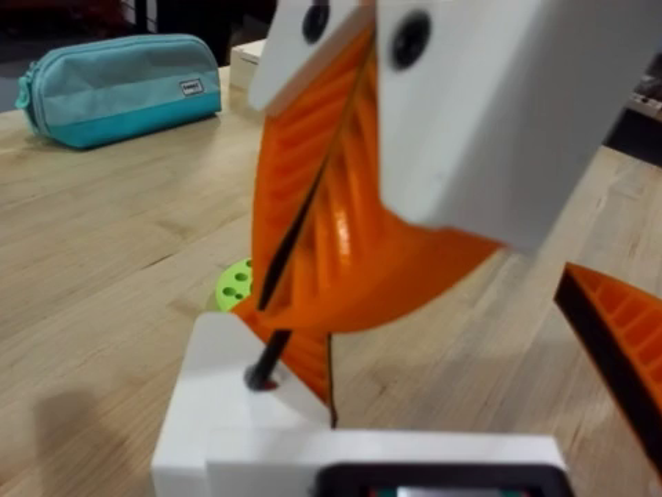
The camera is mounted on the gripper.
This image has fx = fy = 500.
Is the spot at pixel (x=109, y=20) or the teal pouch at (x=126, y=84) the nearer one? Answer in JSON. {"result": "teal pouch at (x=126, y=84)"}
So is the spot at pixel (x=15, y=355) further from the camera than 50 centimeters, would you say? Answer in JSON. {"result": false}
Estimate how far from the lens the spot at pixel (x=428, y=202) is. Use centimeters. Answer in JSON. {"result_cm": 6.2}
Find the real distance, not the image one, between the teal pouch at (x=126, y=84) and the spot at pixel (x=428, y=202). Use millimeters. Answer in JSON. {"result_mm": 553}
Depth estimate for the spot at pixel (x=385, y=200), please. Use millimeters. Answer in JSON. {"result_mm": 69}
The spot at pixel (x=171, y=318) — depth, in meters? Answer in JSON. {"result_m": 0.372}
